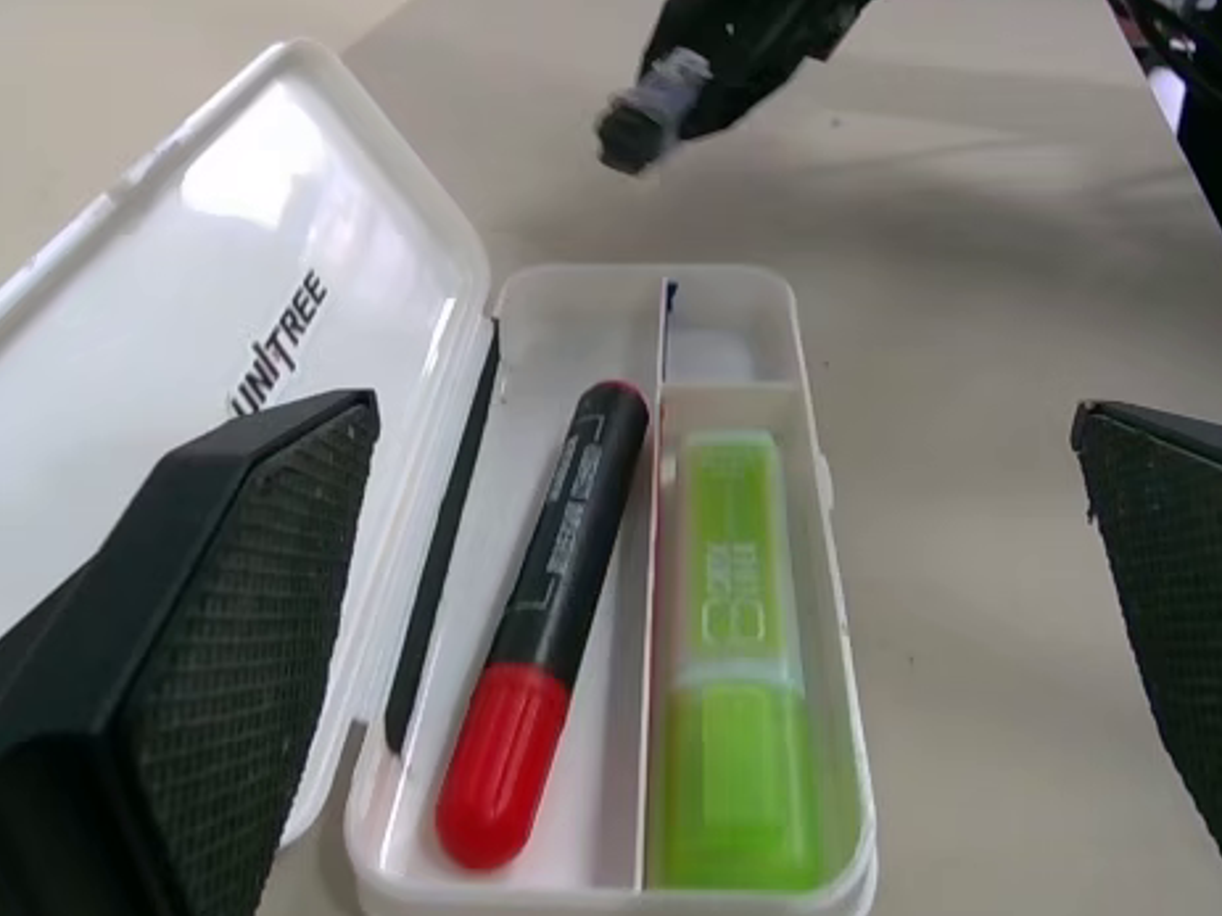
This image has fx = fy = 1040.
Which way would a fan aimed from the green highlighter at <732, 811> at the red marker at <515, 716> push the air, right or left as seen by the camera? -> left
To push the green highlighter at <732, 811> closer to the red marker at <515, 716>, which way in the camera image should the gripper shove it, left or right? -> left
